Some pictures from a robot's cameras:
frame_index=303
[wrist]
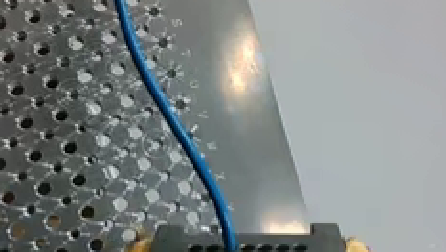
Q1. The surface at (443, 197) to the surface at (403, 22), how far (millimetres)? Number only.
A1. 331

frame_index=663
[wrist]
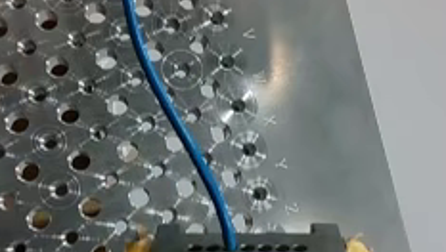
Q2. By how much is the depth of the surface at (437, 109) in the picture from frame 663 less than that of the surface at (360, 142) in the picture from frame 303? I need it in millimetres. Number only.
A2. 740

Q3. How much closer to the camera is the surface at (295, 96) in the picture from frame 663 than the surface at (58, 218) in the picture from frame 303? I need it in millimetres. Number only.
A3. 77

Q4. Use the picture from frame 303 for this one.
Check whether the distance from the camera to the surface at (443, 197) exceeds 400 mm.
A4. yes

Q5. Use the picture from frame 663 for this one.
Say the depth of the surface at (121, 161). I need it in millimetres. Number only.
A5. 239

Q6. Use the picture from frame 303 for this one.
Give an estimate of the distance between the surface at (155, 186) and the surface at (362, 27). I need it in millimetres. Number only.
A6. 798

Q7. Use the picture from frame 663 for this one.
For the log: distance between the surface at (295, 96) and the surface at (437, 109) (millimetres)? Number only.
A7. 75

